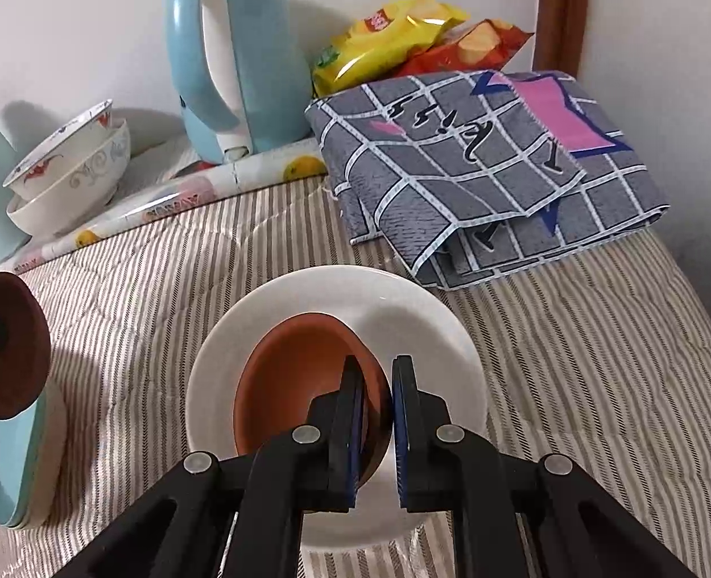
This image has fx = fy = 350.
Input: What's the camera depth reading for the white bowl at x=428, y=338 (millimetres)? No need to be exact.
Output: 150 mm
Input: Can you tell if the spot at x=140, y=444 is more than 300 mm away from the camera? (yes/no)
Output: No
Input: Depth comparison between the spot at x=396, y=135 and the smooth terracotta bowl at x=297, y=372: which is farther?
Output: The spot at x=396, y=135
